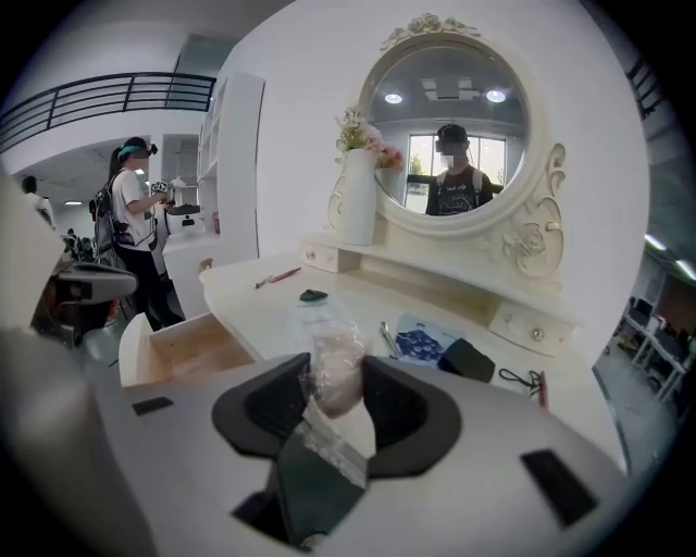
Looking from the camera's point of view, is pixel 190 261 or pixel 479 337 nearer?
pixel 479 337

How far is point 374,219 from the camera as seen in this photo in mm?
410

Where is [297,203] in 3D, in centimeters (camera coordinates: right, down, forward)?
(-19.7, -33.1, 67.9)

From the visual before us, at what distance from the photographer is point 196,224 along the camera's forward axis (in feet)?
5.691

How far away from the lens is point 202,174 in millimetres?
1035

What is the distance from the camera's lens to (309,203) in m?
0.626

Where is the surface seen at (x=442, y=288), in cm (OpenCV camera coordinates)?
(25.6, 2.6, 38.2)

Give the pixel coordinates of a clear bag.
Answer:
(332, 374)

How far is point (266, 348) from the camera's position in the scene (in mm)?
203

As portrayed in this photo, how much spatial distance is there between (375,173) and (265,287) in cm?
39.8

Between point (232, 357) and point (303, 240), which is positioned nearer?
point (232, 357)

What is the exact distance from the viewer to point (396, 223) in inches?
16.40

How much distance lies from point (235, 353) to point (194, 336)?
0.116m

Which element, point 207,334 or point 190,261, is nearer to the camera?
point 207,334

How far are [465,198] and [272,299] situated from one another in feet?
1.632

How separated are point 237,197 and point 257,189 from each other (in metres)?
0.135

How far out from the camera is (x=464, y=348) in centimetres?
18.4

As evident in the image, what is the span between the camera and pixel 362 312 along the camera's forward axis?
296 millimetres
